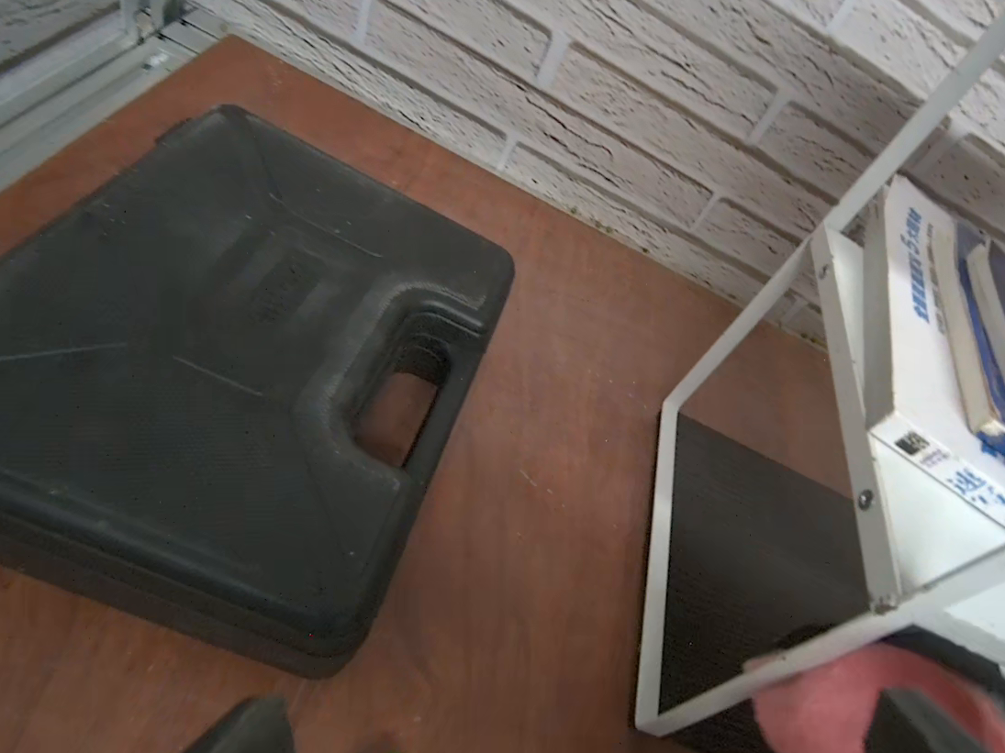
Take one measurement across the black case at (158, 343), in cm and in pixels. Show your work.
True size ≈ 22.5 cm
Opposite edges: (59, 584), (253, 116)
Size in pixels = √((253 - 59)² + (584 - 116)²) = 507 px
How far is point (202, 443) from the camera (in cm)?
22.9
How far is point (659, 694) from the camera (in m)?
0.313
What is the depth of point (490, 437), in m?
0.365
